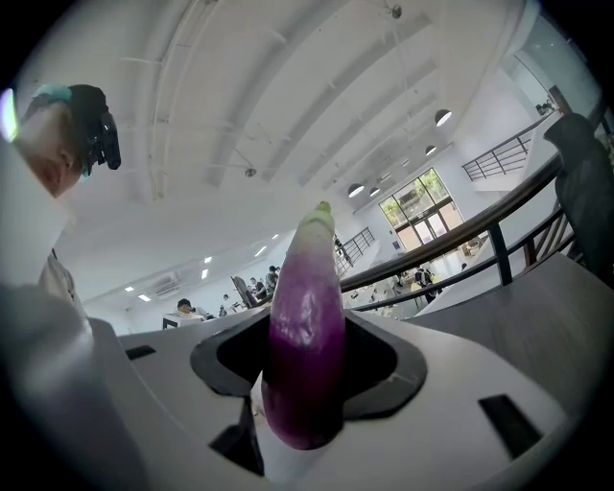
I want to know how far the surface at (377, 182) is from the camera. Report lengths in meters. ~6.47 m
Quick check: how far is the surface at (377, 182) from the surface at (413, 154) (meters)? ~2.15 m
Is the surface at (205, 235) more than 5 m from where the picture was taken? (yes/no) no
camera to the surface at (267, 263) distance pls
Report lengths in meters. ~7.38 m
How far off is the surface at (413, 154) from whoever took this picture (meters)? ~5.21 m
Could you work out the distance between the surface at (236, 204) and the surface at (267, 263) (meters)? ~4.79 m
How far does the surface at (408, 215) lie from the point of view of this shot (meters)? ~6.92 m
